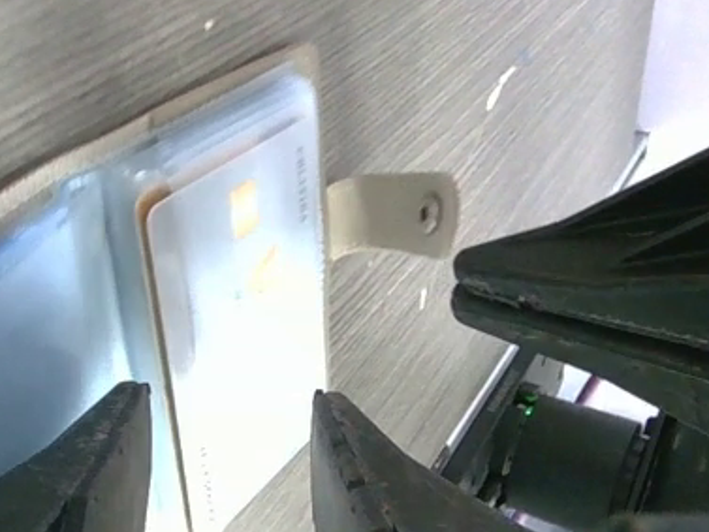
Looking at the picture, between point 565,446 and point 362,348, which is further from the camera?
point 565,446

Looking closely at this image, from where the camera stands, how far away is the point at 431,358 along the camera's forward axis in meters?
0.332

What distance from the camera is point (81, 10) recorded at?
0.133 m

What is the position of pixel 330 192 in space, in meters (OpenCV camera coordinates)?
(-0.007, -0.020, 0.223)

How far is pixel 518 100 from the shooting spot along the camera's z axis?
35.5 centimetres

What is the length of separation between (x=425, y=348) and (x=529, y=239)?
0.124m

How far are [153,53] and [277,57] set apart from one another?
0.041 meters

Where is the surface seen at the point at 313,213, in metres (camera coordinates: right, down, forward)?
(-0.010, -0.012, 0.189)

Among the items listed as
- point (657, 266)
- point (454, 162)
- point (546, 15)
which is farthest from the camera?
point (546, 15)

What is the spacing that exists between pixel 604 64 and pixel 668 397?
337 mm

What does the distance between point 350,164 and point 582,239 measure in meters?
0.066

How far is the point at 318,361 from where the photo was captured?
20.8 cm

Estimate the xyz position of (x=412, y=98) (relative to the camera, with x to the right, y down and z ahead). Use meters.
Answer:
(0.017, -0.052, 0.261)

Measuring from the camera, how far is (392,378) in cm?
29.8

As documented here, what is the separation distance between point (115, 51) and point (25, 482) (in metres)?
0.082

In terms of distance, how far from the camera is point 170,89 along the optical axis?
15.7cm

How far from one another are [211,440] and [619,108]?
0.442m

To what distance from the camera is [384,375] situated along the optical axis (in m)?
0.292

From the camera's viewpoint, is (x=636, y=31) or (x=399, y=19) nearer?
(x=399, y=19)

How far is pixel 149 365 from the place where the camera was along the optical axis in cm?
15.1

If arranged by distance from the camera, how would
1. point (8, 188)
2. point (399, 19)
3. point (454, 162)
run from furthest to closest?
point (454, 162)
point (399, 19)
point (8, 188)

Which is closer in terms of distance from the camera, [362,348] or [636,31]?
[362,348]

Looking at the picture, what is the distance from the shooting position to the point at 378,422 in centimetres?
29.8
